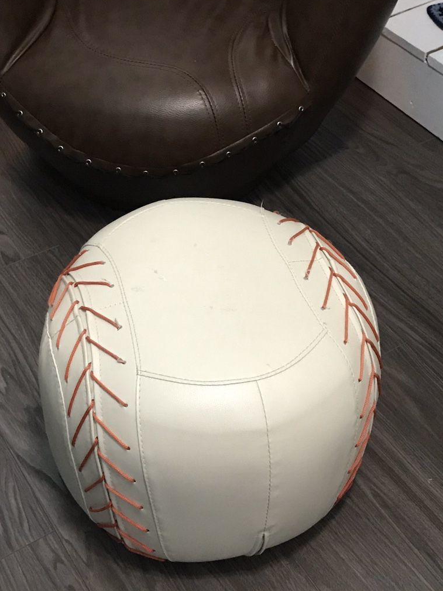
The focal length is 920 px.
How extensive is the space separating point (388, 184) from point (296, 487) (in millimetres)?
933

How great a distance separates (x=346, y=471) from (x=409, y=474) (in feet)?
0.74

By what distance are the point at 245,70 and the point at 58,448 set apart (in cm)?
79

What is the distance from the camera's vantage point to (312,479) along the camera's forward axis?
4.06ft

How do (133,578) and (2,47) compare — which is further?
(2,47)

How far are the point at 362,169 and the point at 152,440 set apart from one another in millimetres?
1039

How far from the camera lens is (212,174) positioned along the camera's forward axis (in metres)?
1.72

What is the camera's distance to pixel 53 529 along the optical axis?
1414 mm

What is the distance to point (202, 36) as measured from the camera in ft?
5.66

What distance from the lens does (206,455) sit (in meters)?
1.16

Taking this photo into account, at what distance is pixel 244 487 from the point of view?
1.19 metres

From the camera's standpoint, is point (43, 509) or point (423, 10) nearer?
point (43, 509)

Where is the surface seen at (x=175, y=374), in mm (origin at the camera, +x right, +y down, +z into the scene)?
(-57, 98, 1153)

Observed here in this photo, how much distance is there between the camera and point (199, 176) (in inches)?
67.4

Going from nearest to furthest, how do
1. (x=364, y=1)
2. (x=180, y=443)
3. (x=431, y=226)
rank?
(x=180, y=443)
(x=364, y=1)
(x=431, y=226)

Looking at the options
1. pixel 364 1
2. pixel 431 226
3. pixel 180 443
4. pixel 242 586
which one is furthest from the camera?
pixel 431 226

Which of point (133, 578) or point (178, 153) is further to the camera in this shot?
point (178, 153)

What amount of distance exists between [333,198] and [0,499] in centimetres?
92

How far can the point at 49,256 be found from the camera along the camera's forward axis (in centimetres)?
180

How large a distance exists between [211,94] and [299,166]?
16.4 inches

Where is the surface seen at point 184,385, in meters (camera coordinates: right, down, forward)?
(-0.05, 0.11, 1.15)

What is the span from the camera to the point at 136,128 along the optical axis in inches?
64.1

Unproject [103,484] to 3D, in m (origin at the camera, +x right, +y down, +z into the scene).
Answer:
(-0.16, 0.25, 1.23)
